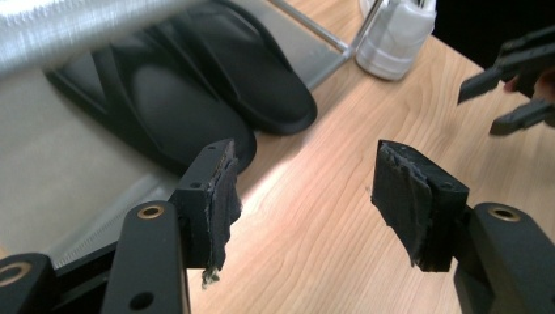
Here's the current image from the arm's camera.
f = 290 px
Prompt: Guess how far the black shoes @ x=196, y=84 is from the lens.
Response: 296 mm

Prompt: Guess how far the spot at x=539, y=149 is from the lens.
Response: 424 mm

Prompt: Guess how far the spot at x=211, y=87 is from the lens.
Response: 296 mm

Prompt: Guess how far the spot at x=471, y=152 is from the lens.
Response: 388 mm

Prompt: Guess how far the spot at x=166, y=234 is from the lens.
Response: 61 mm

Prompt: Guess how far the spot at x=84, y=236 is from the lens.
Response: 232 mm

